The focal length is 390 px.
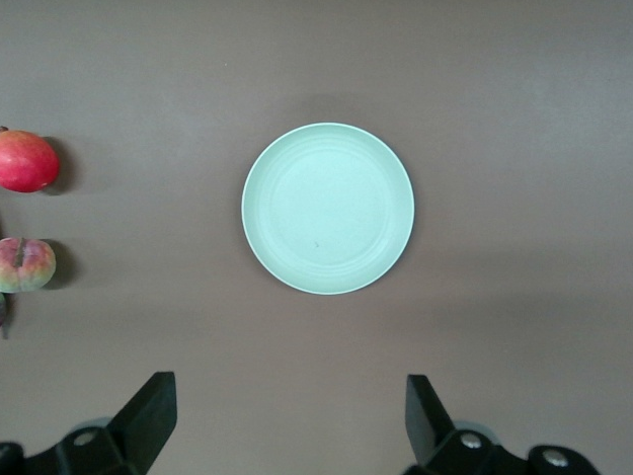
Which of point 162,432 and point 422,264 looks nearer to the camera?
point 162,432

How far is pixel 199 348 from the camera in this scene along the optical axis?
578mm

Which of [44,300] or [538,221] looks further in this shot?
[44,300]

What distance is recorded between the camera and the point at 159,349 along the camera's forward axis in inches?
22.92

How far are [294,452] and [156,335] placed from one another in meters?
0.273

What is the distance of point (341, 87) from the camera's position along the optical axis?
51.1 cm

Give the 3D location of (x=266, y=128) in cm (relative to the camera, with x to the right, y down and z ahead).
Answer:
(-6.6, -14.6, 52.4)

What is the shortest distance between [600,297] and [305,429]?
0.461m

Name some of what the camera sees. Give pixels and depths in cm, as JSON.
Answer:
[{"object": "green plate", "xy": [328, 207], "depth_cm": 53.0}, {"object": "apple", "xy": [24, 162], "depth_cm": 50.0}]

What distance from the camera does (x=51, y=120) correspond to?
0.541m

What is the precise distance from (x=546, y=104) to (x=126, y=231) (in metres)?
0.593

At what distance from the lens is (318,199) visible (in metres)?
0.529

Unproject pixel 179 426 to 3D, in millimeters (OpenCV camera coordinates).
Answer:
(-211, 292, 599)

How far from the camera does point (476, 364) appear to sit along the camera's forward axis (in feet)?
1.817

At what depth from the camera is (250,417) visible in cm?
58.9

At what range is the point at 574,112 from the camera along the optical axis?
0.499 m

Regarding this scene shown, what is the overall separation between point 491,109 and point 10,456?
553 millimetres

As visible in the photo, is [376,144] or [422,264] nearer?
[376,144]
